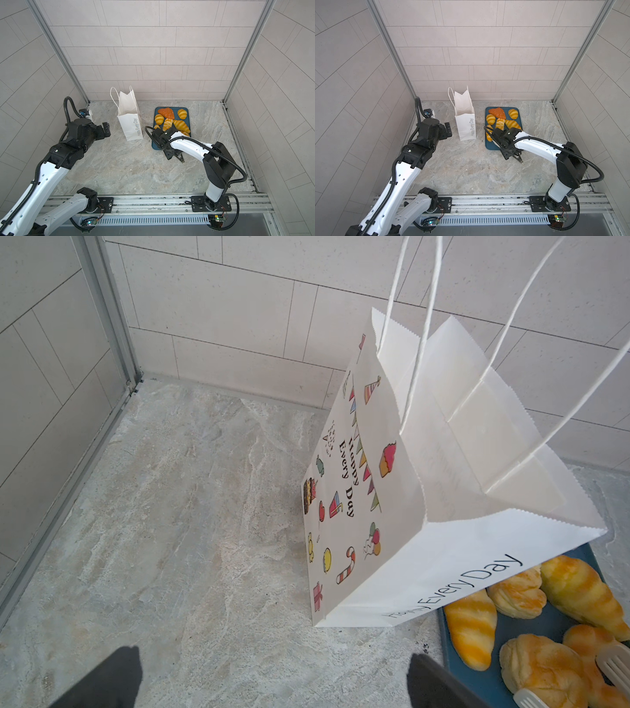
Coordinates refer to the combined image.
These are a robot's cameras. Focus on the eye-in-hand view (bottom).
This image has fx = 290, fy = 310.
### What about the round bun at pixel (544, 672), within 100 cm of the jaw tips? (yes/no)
Yes.

